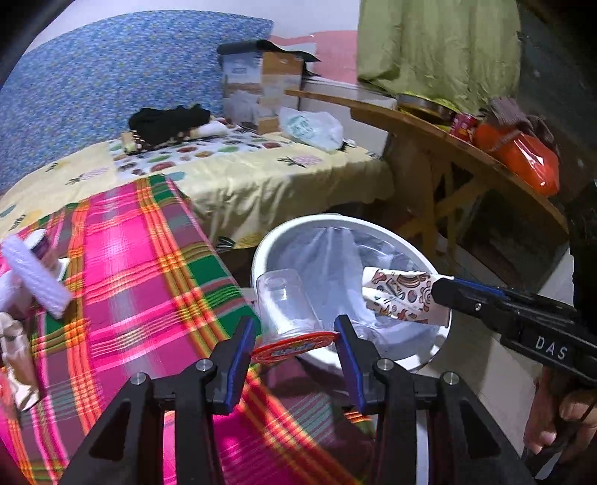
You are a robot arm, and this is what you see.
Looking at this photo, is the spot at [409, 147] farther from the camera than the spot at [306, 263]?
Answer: Yes.
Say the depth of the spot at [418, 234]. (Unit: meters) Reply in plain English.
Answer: It's about 0.576 m away.
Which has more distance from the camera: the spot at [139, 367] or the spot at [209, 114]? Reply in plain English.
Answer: the spot at [209, 114]
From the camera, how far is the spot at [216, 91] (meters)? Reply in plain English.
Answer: 1.089 m from the camera.
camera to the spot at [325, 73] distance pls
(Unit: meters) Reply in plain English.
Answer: The camera is 0.992 m from the spot at [325, 73].
